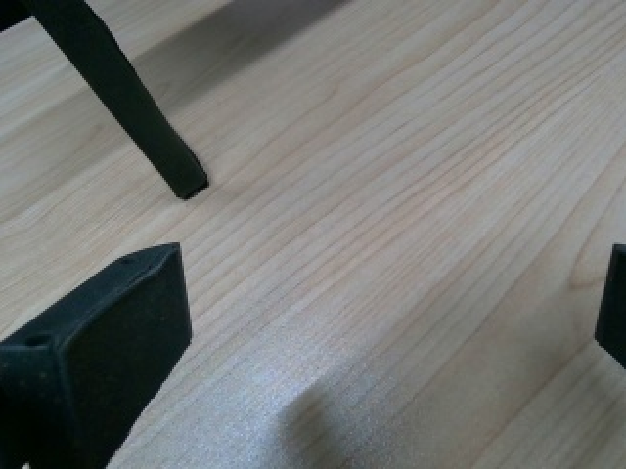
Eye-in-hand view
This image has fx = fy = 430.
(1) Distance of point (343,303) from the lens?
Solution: ~15.5 centimeters
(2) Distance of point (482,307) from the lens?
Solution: ~13.9 centimeters
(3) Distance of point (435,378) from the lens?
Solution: ~13.0 centimeters
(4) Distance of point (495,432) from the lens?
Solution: ~11.8 centimeters
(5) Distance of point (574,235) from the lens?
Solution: ~14.3 centimeters
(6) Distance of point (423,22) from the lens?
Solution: ~24.3 centimeters
